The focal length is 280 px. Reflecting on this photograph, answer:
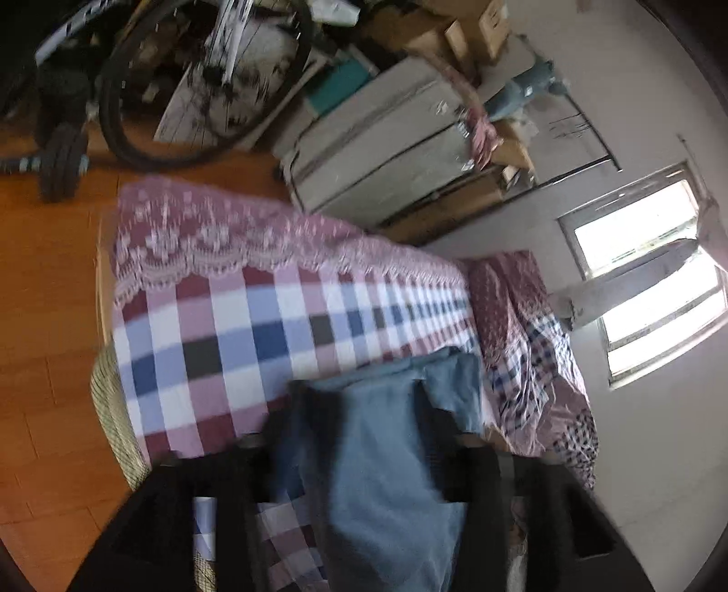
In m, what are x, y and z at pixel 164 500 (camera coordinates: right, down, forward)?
(-0.052, 0.049, 0.049)

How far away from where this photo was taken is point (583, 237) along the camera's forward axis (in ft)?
3.508

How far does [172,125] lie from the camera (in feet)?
1.883

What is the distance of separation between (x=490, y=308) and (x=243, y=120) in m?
1.041

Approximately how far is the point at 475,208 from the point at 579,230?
2.115ft

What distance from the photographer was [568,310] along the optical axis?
100.3 centimetres

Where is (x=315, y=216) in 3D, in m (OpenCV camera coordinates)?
(-0.051, -0.117, 0.315)

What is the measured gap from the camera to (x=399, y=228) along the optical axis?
1242 mm

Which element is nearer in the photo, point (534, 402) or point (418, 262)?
point (418, 262)

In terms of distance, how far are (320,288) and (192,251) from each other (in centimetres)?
11.1

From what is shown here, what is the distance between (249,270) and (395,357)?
0.185 meters

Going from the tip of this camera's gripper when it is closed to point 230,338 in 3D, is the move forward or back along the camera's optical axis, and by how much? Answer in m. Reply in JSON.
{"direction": "forward", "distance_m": 0.045}

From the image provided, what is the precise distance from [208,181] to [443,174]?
0.811 m

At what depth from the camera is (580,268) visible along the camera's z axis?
1.076 meters

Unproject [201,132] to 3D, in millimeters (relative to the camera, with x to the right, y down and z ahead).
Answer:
(-537, -627, 696)

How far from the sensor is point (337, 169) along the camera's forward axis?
0.808 m

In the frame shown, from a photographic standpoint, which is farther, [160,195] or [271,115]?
[271,115]

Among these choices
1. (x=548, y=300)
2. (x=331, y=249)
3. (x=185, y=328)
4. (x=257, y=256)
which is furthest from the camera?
(x=548, y=300)

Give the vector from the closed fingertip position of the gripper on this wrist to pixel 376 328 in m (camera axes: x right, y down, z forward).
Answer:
(0.020, -0.022, 0.162)

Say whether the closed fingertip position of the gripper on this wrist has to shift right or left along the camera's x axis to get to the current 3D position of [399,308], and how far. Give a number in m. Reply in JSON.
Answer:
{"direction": "right", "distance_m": 0.052}

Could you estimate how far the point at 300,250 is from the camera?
0.767 ft

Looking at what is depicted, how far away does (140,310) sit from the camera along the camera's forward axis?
0.464ft

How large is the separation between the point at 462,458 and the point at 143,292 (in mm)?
198

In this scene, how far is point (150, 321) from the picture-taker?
0.145 metres

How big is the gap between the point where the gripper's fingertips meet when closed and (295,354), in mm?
85

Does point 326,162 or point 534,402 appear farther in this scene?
point 326,162

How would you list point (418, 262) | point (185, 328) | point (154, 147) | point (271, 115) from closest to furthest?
point (185, 328), point (418, 262), point (154, 147), point (271, 115)
